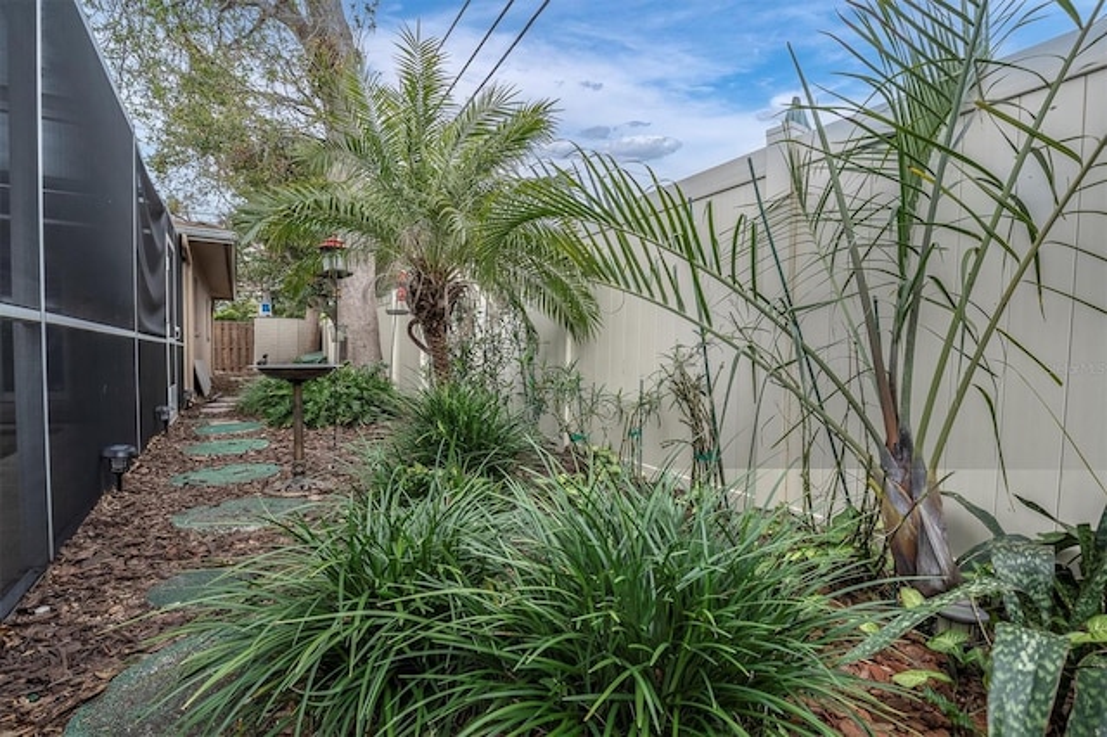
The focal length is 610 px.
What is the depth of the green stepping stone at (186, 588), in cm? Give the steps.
Opposite edges: (147, 596), (225, 572)
True size ≈ 33.4 cm
Size in the image = √((225 - 147)² + (596 - 572)²) = 82 px
Depth = focal length · true size / size in the image = 610 · 33.4 / 82 = 248.5 cm
